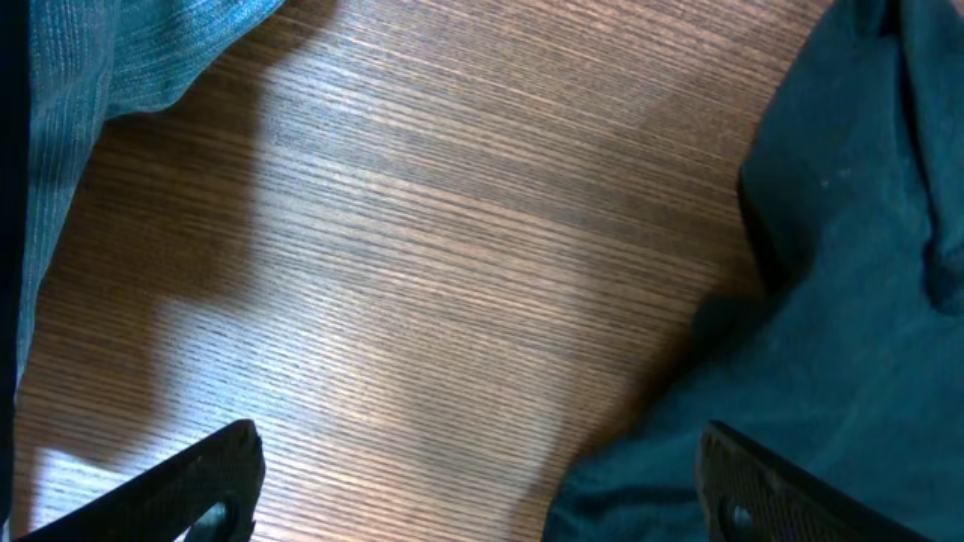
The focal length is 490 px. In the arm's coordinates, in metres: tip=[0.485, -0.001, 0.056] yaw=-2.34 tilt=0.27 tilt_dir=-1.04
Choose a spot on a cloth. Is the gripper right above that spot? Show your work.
Cloth: pixel (829, 374)
Going straight down, the gripper lands at: (464, 336)
Gap right in the image ≈ 0.130 m
Gap up in the image ≈ -0.016 m
Image right, in the arm's axes = (cos(yaw), sin(yaw)) = (cos(-2.34), sin(-2.34)) = (-0.696, -0.718)
Image up, in the arm's axes = (-sin(yaw), cos(yaw)) = (0.718, -0.696)
Move = gap right × image right + gap up × image up = 0.130 × (-0.696, -0.718) + (-0.016) × (0.718, -0.696) = (-0.102, -0.082) m
Target = tip + move = (0.485, -0.001) + (-0.102, -0.082) = (0.383, -0.083) m
Length of the move = √((-0.102)² + (-0.082)²) = 0.131 m
Lined up (within 0.02 m)? 0.131 ≥ 0.02, so no
